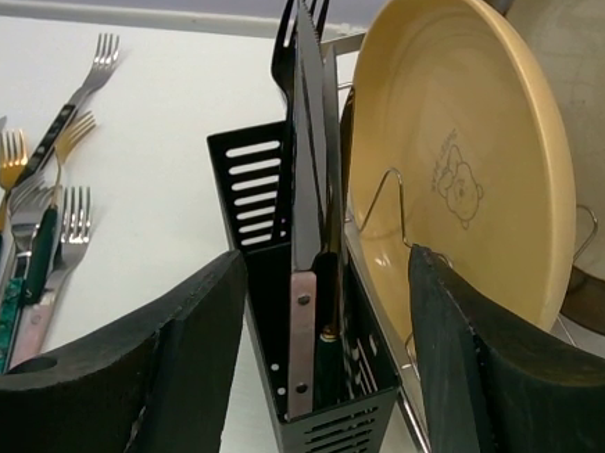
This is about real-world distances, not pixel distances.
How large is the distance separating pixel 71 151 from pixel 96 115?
4.8 centimetres

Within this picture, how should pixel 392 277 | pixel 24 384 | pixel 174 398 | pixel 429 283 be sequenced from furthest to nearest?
pixel 392 277
pixel 429 283
pixel 174 398
pixel 24 384

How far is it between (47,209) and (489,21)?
38.5 centimetres

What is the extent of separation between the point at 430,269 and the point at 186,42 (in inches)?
21.18

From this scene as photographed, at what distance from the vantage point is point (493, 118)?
0.786 ft

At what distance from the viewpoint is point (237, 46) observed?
22.82 inches

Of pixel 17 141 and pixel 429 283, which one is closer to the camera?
pixel 429 283

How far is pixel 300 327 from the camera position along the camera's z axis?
0.830ft

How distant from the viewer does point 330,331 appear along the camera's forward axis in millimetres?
253

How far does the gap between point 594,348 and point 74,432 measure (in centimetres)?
36.5

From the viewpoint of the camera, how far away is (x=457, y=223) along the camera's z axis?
0.927 feet

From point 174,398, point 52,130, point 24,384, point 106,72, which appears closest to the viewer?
point 24,384

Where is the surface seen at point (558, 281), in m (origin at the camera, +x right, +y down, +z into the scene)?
(0.091, 0.020, 0.188)

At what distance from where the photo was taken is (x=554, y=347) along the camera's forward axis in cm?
8.0

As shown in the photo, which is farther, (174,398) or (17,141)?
(17,141)

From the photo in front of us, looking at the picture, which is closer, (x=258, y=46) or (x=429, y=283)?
(x=429, y=283)

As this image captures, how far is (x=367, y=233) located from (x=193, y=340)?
0.251 meters

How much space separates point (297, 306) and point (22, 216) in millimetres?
311

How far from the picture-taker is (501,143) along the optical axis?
23.7cm

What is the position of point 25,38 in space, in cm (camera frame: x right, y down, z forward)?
(-31.0, -21.2, 62.3)

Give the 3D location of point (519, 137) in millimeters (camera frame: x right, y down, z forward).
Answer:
(91, -37, 221)

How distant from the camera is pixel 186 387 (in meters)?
0.096

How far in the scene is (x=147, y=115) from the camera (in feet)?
1.736
